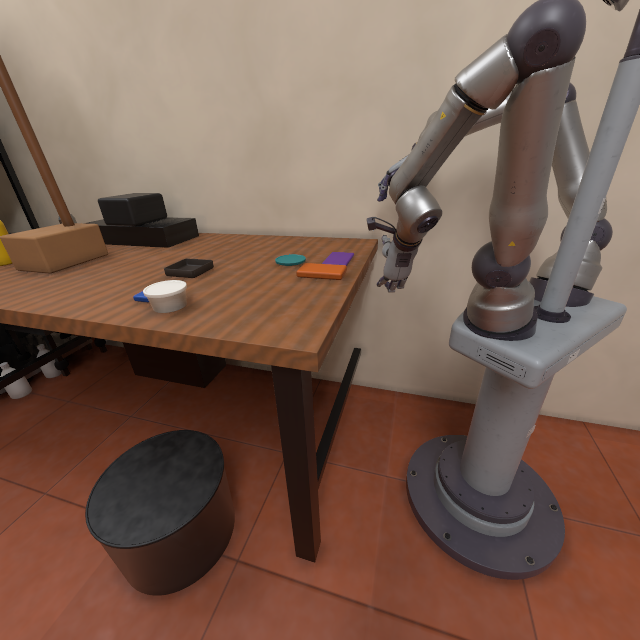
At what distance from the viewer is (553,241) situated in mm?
1235

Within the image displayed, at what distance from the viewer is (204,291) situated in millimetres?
931

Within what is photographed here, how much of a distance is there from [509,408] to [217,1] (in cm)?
176.7

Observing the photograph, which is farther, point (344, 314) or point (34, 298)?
point (34, 298)

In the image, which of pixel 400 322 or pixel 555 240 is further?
pixel 400 322

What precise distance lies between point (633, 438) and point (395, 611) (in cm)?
136.8

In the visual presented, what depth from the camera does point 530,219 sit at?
560 mm

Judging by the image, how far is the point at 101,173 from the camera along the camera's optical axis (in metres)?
1.682

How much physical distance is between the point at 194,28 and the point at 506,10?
44.76 inches

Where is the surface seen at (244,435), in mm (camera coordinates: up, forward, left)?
(-568, 1540, 371)

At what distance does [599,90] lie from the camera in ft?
3.311

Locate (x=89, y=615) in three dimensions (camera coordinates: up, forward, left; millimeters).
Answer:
(-893, 946, 697)

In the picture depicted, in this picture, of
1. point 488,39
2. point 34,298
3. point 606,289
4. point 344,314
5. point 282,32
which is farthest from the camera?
point 606,289

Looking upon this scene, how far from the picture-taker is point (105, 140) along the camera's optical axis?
158.7 cm

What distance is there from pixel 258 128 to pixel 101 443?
1646mm

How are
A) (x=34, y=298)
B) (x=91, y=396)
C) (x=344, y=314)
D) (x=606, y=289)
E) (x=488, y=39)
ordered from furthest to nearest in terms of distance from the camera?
1. (x=91, y=396)
2. (x=606, y=289)
3. (x=488, y=39)
4. (x=34, y=298)
5. (x=344, y=314)

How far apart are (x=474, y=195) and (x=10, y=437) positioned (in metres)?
2.451

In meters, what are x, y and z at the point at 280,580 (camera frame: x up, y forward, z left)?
(-0.839, 1.009, 0.127)

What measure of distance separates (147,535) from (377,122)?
1573 millimetres

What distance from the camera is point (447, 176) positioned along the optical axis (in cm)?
123.6

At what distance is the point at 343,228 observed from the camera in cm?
144.7

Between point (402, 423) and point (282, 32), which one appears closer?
point (282, 32)

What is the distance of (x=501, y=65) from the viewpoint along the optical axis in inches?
17.59
